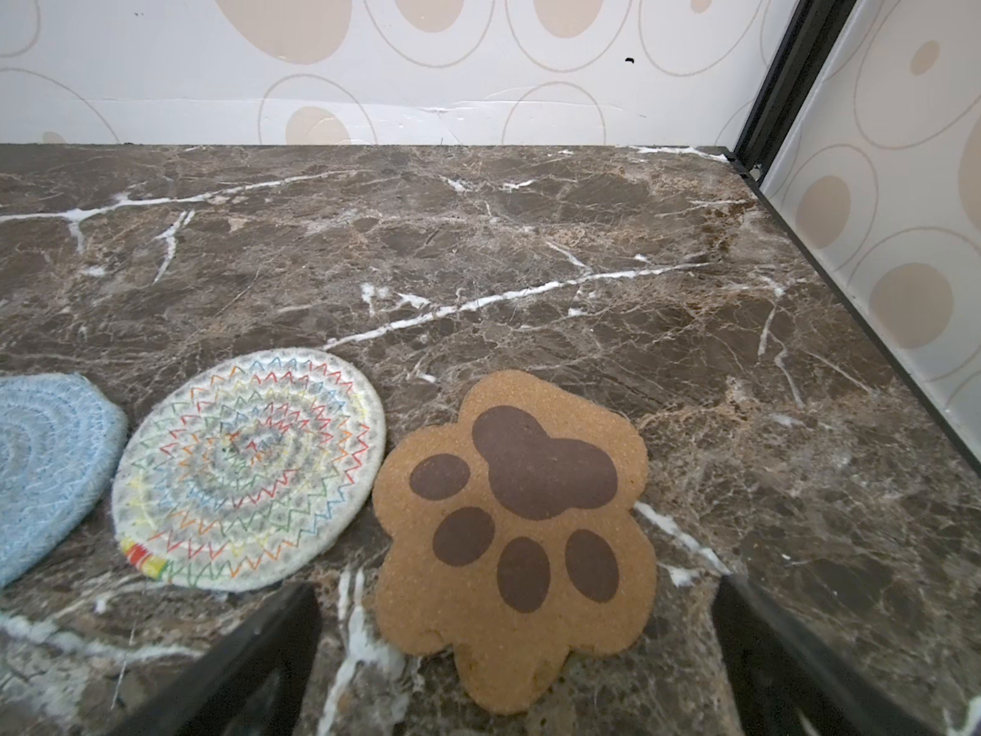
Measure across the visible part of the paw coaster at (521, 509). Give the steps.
Actual size ≈ 10.1 cm
Opposite edges: (392, 544), (647, 539)
Size in the image = sqrt((647 - 392)^2 + (544 - 539)^2) = 255 px
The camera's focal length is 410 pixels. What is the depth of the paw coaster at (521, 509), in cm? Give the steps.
Depth = focal length * actual size / size in the image = 410 * 10.1 / 255 = 16.2 cm
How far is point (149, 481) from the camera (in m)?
0.17
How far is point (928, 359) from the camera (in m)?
0.28
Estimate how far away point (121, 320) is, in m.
0.22
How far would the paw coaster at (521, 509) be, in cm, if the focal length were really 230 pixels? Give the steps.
Depth = focal length * actual size / size in the image = 230 * 10.1 / 255 = 9.1 cm
